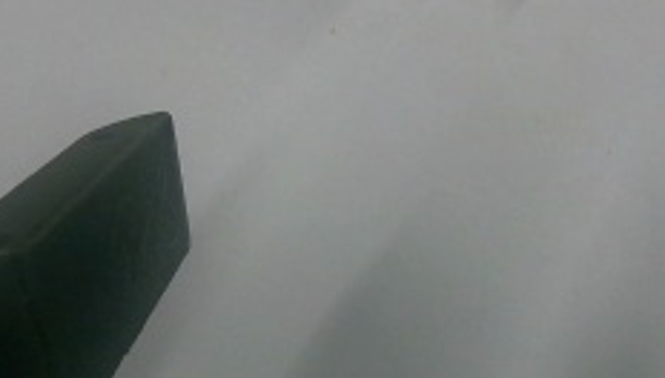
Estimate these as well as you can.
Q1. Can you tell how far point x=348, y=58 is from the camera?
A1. Somewhere near 0.163m.

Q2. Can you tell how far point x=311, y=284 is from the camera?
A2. Somewhere near 0.129m.

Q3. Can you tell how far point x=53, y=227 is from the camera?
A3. Somewhere near 0.069m.

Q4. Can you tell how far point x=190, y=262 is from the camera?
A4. Somewhere near 0.137m.

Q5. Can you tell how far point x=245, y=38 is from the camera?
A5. Somewhere near 0.173m.

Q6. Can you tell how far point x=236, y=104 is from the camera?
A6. Somewhere near 0.160m.

